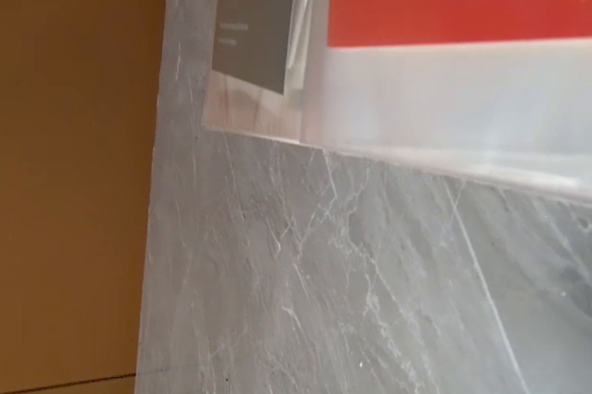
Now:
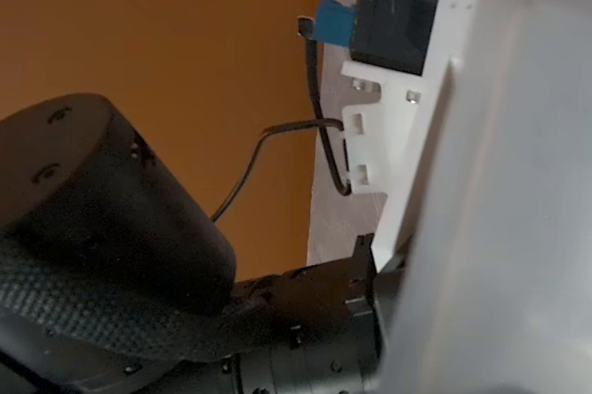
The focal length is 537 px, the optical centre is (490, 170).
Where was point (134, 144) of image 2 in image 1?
moved
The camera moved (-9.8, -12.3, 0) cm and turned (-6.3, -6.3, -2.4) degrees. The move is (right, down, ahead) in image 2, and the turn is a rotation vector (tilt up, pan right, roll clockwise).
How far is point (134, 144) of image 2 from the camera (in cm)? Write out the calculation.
In image 1: it moved, so can't triangulate
Depth ≈ 14.4 cm
